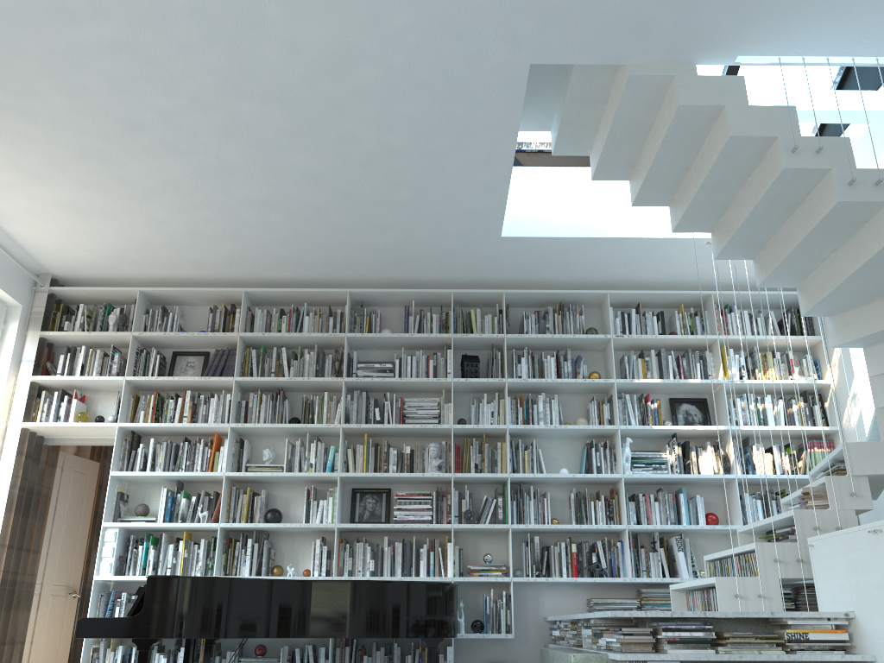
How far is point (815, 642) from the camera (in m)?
3.525
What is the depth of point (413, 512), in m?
5.741
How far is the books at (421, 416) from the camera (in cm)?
601.4
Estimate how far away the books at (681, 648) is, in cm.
352.2
